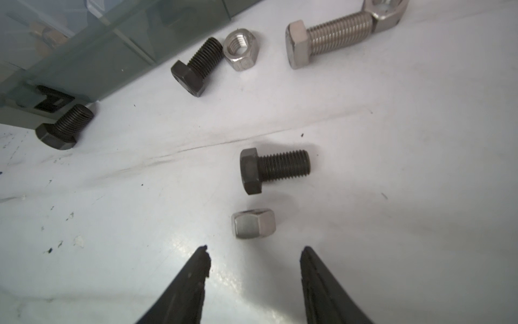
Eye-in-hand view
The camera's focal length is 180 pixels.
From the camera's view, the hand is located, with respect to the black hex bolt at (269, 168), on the left.
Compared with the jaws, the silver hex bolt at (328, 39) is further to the right in the image.
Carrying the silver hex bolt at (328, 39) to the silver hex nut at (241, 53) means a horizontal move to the left in the frame.
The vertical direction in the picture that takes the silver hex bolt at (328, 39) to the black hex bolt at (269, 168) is down.
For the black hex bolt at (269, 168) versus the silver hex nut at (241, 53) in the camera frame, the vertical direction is down.
